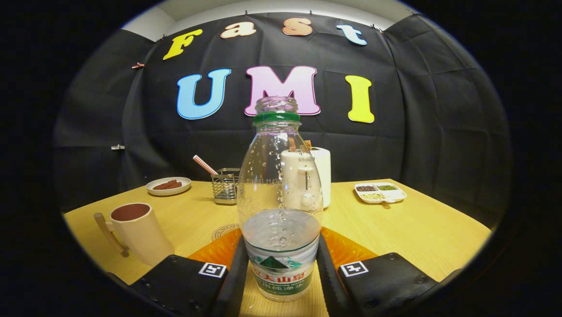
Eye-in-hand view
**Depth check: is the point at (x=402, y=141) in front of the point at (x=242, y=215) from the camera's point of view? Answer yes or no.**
No

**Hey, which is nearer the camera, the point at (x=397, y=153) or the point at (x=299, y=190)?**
The point at (x=299, y=190)

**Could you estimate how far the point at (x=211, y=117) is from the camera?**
68.2 cm

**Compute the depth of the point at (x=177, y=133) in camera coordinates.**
70.2 cm

